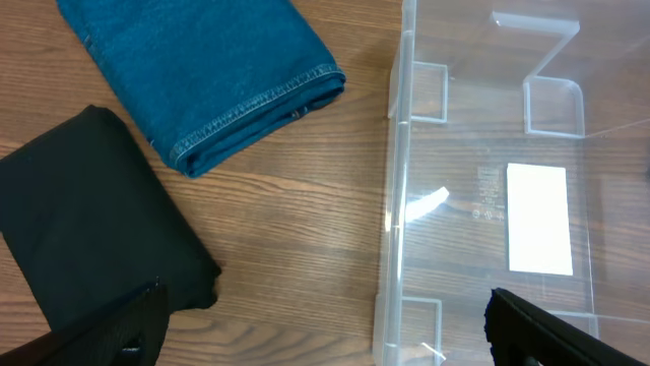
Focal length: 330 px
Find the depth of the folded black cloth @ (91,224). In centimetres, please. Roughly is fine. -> It's roughly 31 cm from the lens.
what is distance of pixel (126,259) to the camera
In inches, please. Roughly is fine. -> It's 12 in away.
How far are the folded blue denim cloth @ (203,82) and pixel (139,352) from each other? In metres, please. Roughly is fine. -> My estimate is 0.30 m.
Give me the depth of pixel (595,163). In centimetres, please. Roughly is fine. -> It's roughly 40 cm from the lens.
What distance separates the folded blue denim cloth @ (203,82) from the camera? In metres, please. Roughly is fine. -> About 0.33 m from the camera.
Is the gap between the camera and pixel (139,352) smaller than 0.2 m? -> Yes
